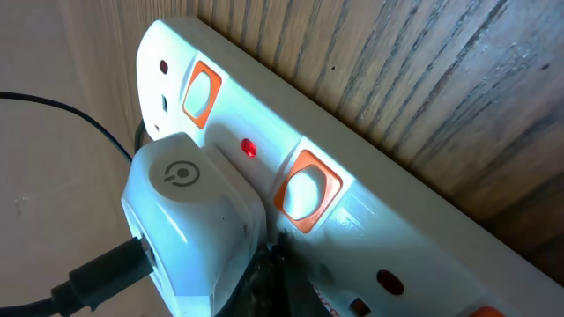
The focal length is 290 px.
Work out how far the small red light @ [249, 147] is from the camera's viewpoint. Answer in inches. Tell me briefly.
About 3.6 inches.
When you look at this picture and think about how far things are from the camera, which would you say is nearer, the spot at [186, 96] or the spot at [442, 301]? Tell me briefly.
The spot at [442, 301] is nearer the lens.
how about the orange switch @ [307, 190], is it farther than 1 inch from the camera
(yes/no)
Yes.
Which one's further back, the spot at [89, 31] or the spot at [345, 13]? Tell me briefly.
I think the spot at [89, 31].
From the camera, how far is the white plug @ [190, 219] in inches? Tell me briefly.
Close to 2.8 inches.
Determine the distance from the orange switch @ [307, 190] to the small red light @ [249, 147]. Answer in inches. Tell me briefly.
approx 1.0 inches
Can you tell how far the spot at [412, 211] is from the camera in inches? Tell me briefly.
Close to 2.7 inches.
